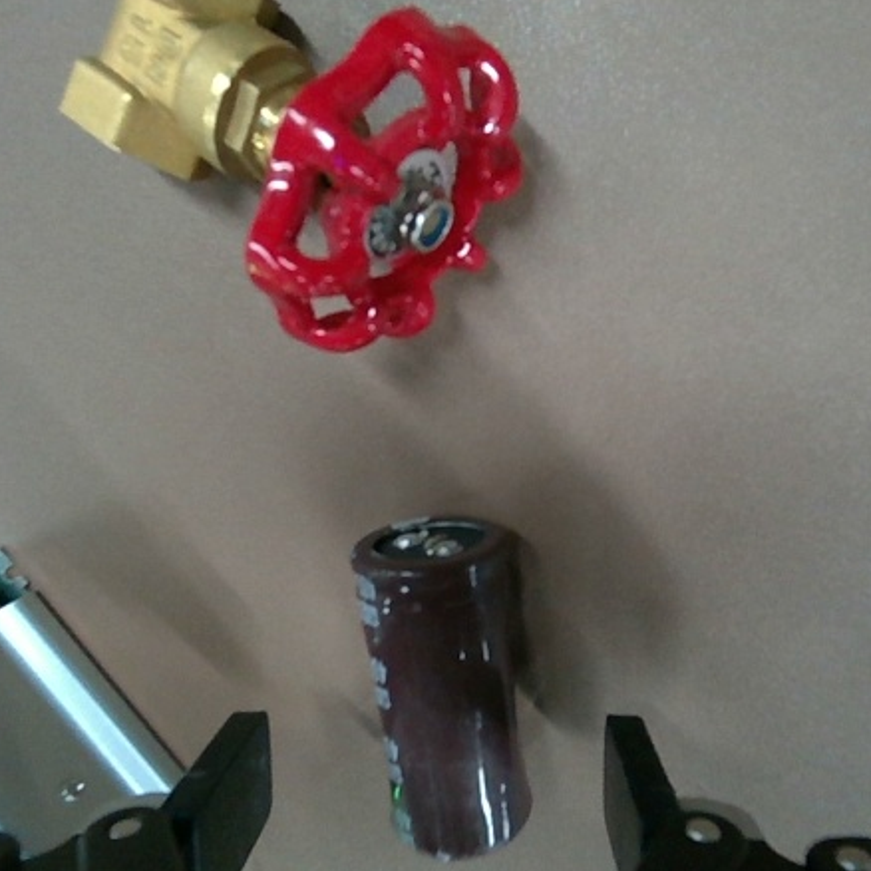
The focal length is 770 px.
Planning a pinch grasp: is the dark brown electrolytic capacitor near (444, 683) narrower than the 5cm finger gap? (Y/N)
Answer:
Y
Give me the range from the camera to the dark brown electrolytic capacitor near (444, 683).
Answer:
Estimated at 14cm.
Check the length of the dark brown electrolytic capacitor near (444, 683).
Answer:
About 7cm, I think.
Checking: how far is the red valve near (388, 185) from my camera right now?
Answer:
The red valve near (388, 185) sits about 10cm away.
